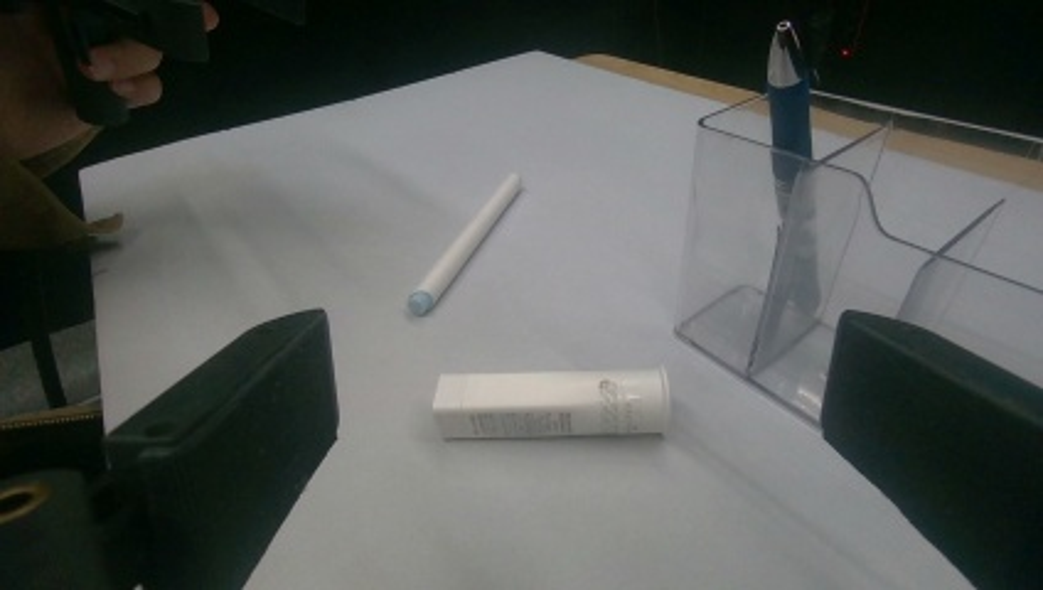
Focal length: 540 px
Operator: What is the length of the white tube at (576, 401) at its widest or tallest, whichever is longer? Tell me briefly.
Robot: About 8.6 centimeters, I think.
Operator: Quick one: depth of the white tube at (576, 401)? Tell me briefly.
Robot: Somewhere near 19.6 centimeters.
Operator: depth of the white marker at (453, 259)
Tell me briefly.
Robot: About 29.8 centimeters.
Operator: Give me the width of the white tube at (576, 401), please. Tell me briefly.
Robot: Around 2.3 centimeters across.
